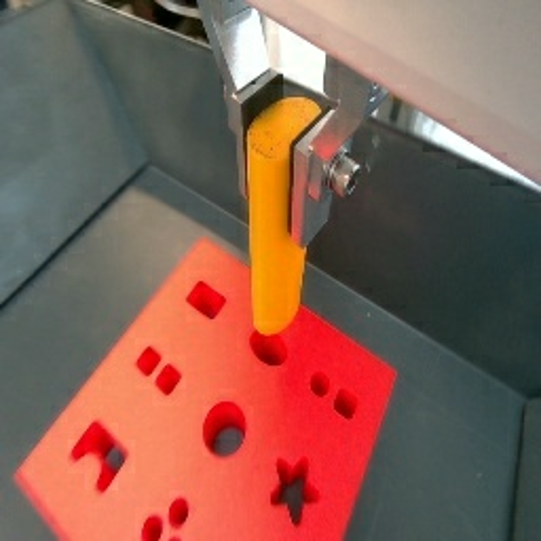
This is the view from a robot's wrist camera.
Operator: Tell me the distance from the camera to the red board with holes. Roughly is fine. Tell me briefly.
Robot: Around 27 cm.
